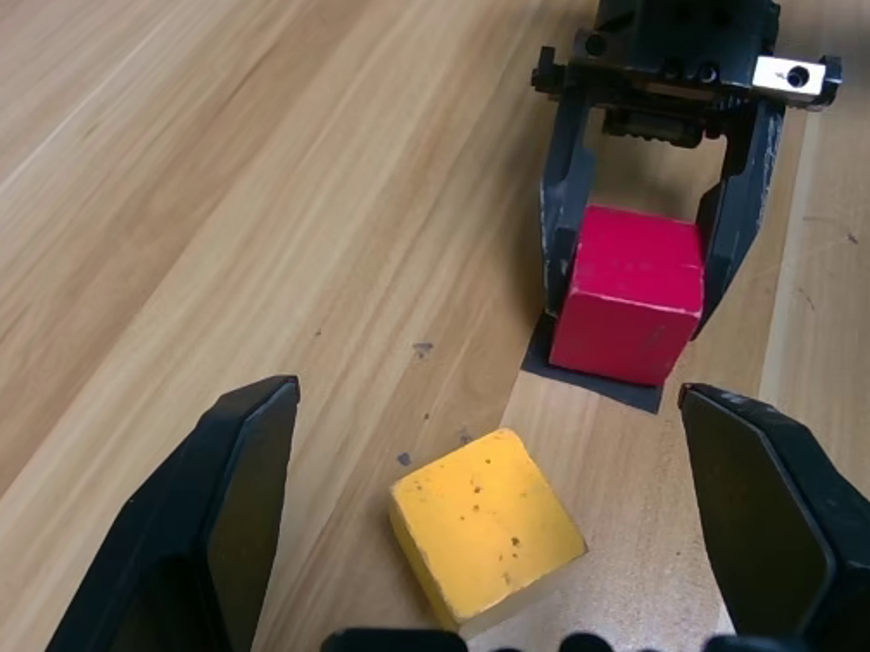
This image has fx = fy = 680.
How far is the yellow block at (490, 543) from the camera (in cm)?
17.4
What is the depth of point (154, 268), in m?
0.26
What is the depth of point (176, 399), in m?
0.24
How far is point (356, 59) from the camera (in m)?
0.33
